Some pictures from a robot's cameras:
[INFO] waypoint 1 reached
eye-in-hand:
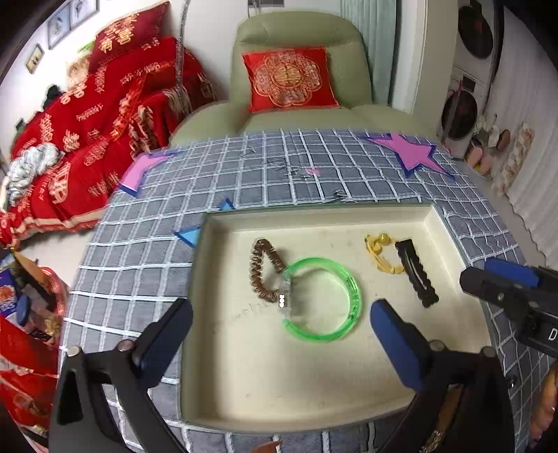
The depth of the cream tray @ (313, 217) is 24.0 cm.
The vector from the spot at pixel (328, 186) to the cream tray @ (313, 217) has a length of 8.9 cm.
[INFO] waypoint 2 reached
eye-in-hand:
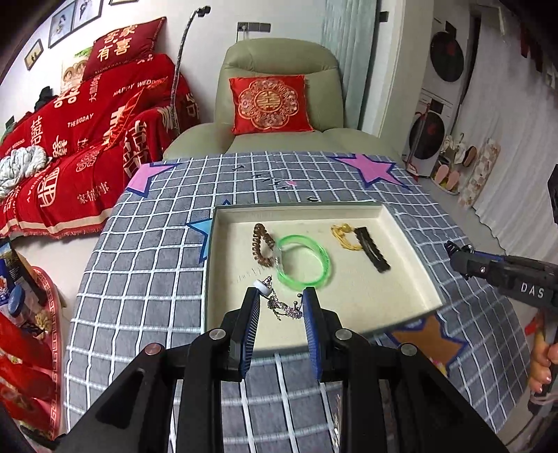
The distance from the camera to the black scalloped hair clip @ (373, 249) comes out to 30.3 cm.
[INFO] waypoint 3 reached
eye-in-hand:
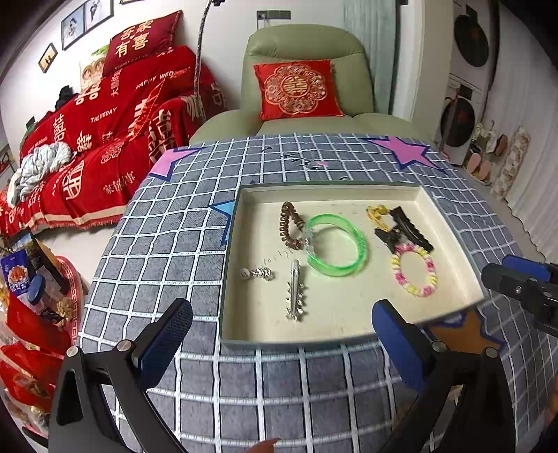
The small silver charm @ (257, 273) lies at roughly 22.8 cm from the camera.
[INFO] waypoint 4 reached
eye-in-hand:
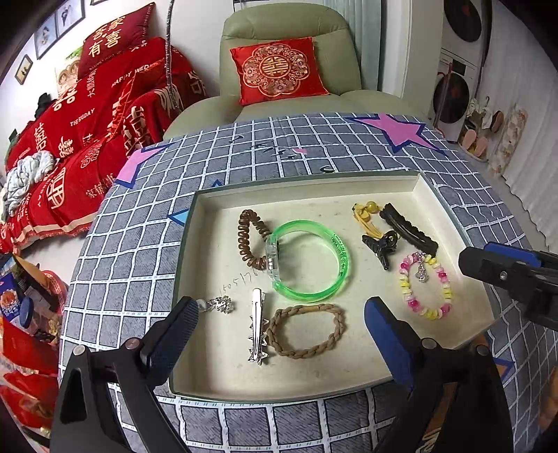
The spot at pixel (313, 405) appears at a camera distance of 12.7 cm.
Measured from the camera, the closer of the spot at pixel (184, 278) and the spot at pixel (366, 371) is the spot at pixel (366, 371).
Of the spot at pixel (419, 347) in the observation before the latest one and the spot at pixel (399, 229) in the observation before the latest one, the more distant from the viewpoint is the spot at pixel (399, 229) in the observation before the latest one.
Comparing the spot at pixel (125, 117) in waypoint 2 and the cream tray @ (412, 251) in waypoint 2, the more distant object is the spot at pixel (125, 117) in waypoint 2.
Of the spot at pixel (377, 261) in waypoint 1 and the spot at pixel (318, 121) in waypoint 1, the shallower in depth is the spot at pixel (377, 261) in waypoint 1.
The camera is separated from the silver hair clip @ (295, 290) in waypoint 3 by 20.7 cm.
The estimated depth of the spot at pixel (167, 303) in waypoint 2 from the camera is 22.8 cm.
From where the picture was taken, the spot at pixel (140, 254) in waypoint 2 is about 27.4 cm away.
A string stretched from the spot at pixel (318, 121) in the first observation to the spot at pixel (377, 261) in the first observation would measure 69.9 cm.
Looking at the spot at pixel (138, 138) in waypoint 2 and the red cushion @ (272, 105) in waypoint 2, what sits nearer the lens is the spot at pixel (138, 138) in waypoint 2.
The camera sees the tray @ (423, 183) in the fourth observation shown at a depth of 22.9 cm.
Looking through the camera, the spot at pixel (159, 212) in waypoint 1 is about 28.4 cm away.
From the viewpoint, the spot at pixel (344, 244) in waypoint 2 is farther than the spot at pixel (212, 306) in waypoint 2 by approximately 9.5 cm.
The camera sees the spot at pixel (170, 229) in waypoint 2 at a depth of 31.6 cm.
